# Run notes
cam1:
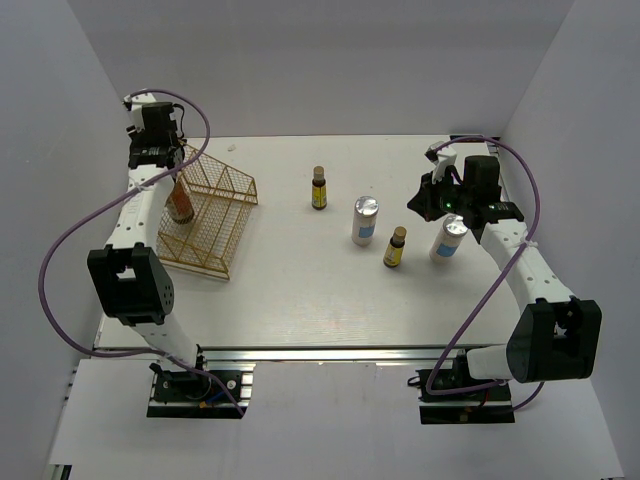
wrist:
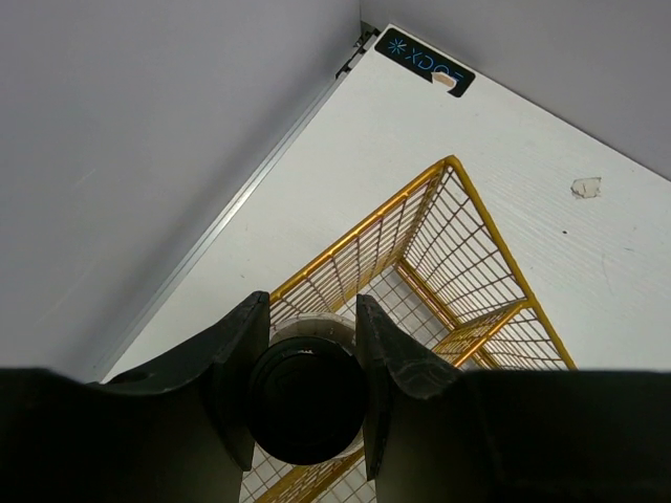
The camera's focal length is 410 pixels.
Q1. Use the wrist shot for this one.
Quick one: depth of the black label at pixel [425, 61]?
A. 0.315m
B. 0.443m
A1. B.

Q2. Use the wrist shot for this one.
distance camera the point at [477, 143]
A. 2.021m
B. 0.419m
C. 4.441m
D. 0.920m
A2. B.

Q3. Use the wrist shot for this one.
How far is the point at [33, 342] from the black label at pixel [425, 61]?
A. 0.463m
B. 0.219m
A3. A.

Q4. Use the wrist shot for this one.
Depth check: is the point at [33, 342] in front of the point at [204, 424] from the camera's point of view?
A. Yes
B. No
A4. B.

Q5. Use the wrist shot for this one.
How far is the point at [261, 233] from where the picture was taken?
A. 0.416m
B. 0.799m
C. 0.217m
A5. A.

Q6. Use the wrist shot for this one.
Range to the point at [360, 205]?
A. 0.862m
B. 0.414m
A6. B.

